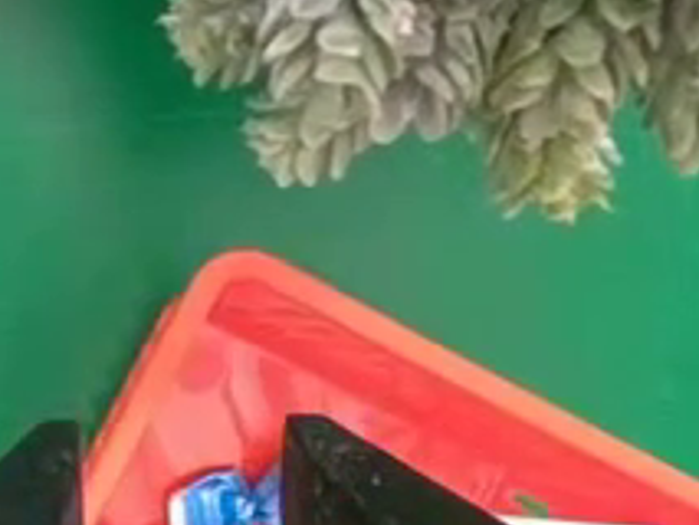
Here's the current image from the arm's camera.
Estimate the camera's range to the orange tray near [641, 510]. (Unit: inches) Roughly 9 in.
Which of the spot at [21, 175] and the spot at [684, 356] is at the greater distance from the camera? The spot at [684, 356].
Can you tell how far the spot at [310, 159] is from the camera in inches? Roughly 7 in.
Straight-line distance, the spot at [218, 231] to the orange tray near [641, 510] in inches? Roughly 4 in.
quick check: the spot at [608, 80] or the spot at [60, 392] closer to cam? The spot at [608, 80].
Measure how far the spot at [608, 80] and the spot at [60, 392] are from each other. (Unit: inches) Roughly 5 in.
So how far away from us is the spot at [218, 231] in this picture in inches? Roughly 9 in.
